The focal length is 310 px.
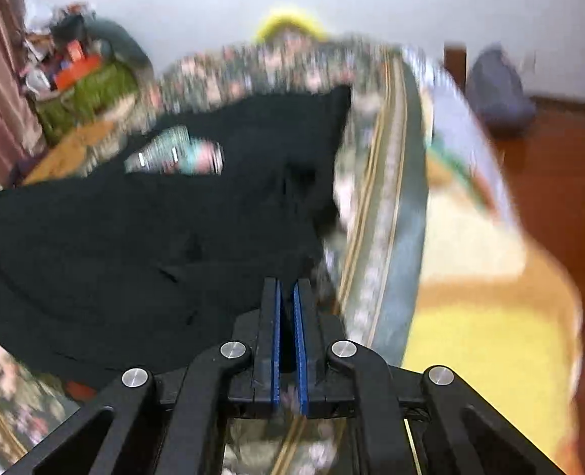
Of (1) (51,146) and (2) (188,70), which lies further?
(1) (51,146)

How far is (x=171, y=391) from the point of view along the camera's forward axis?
0.220 ft

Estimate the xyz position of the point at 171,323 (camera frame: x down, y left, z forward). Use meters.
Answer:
(0.064, 0.087, 0.208)

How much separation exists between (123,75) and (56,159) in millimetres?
979

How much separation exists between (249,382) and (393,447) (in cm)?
3.9

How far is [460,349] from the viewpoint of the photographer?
0.201 meters

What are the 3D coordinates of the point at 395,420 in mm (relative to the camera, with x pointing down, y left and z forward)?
(38, -22, 55)

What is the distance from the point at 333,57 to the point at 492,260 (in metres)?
0.584

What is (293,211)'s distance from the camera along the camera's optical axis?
0.973ft

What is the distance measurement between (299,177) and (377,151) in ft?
0.308

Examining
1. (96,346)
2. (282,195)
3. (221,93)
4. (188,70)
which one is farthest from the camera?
(188,70)

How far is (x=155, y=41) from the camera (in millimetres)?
1379

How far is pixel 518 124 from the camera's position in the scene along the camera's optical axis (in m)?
0.999

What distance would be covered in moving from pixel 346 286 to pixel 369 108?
34.8 cm

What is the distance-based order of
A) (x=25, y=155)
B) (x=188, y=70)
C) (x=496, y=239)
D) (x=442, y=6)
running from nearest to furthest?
(x=496, y=239) → (x=188, y=70) → (x=442, y=6) → (x=25, y=155)

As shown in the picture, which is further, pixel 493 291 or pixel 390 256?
pixel 390 256

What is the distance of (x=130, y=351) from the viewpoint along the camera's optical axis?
0.644 ft

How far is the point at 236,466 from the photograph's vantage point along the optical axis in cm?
17.8

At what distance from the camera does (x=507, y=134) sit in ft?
3.521

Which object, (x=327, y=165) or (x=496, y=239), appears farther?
(x=327, y=165)

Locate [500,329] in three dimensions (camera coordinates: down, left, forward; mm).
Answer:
(75, -162, 197)

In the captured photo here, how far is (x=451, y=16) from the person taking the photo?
103.3cm

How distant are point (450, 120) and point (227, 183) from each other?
15.60 inches
